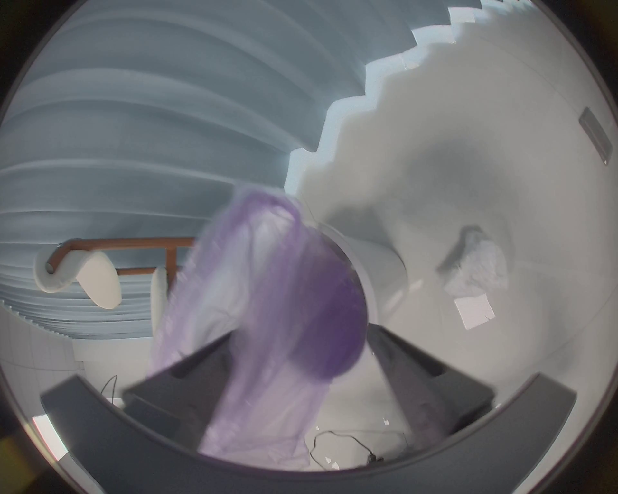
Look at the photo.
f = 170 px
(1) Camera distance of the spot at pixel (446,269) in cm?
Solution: It's about 26.6 cm away.
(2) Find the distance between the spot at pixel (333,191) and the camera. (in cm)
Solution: It's roughly 46.9 cm from the lens.
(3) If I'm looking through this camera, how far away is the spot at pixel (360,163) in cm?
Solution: Somewhere near 40.2 cm.
